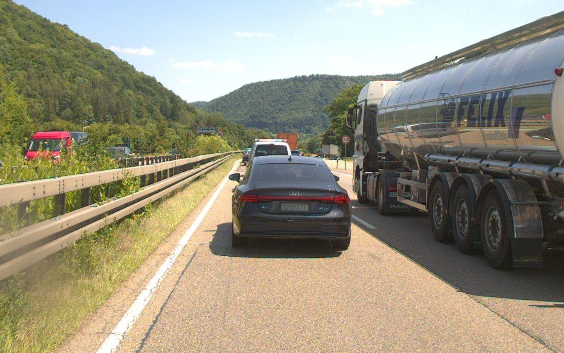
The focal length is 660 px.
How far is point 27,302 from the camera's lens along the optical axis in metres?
5.20

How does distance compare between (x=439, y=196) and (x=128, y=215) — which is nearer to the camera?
(x=128, y=215)

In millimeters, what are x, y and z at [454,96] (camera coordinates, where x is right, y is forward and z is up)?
(3024, 11491, 1332)

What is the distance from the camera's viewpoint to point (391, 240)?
37.8ft

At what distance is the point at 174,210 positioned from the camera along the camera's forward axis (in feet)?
46.8

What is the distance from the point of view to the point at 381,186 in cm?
1582

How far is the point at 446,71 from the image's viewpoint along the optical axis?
41.9 ft

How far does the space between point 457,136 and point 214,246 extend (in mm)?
4575

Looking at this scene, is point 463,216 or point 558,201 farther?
point 463,216

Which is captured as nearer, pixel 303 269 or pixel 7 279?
pixel 7 279

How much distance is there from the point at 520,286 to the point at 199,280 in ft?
12.3

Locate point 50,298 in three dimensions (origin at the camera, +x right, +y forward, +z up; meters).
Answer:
(-2.09, 5.92, -1.05)

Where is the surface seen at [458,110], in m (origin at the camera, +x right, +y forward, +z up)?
(2.97, 11.10, 1.07)

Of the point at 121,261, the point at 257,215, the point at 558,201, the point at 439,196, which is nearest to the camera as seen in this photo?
the point at 121,261

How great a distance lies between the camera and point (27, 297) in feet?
17.2

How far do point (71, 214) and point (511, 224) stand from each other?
18.7ft

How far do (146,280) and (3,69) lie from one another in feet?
230

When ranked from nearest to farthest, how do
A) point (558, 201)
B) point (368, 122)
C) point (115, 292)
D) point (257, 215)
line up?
point (115, 292) → point (558, 201) → point (257, 215) → point (368, 122)

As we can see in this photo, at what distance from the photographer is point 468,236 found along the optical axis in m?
10.1

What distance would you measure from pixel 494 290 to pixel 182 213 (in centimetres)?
869

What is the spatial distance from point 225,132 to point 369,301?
5494 centimetres

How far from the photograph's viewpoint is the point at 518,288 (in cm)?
749

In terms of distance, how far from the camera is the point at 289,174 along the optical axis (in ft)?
31.6
